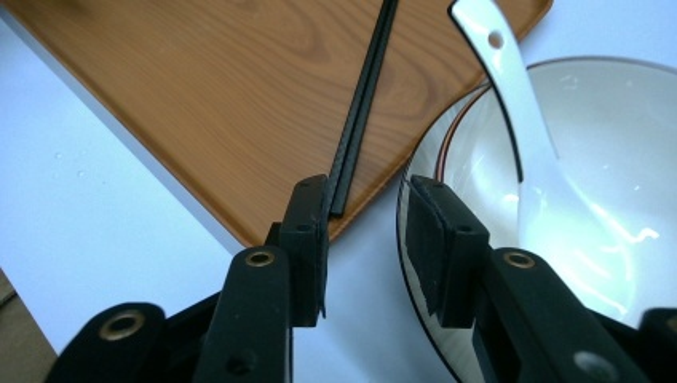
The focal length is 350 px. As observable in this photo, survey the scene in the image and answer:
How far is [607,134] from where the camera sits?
144 mm

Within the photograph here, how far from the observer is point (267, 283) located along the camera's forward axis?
6.4 cm

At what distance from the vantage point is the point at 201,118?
213 millimetres

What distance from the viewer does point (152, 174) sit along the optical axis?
0.20 metres

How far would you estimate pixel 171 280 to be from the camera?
17.5 cm

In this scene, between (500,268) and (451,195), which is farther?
(451,195)

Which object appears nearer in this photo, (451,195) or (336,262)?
(451,195)

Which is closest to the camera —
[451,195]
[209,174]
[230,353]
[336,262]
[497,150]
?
[230,353]

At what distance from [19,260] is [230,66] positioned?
16.2cm

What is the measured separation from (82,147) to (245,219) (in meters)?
0.12

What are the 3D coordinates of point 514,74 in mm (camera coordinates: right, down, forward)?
(62, -41, 121)

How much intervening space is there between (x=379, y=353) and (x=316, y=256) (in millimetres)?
102

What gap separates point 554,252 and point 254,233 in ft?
0.44

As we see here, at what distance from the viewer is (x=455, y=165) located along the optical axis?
11.9 centimetres

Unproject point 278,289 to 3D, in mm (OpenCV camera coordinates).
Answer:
(-11, 18, 62)

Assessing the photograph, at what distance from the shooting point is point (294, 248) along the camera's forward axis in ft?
0.25

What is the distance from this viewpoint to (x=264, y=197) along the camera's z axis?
18.9 centimetres
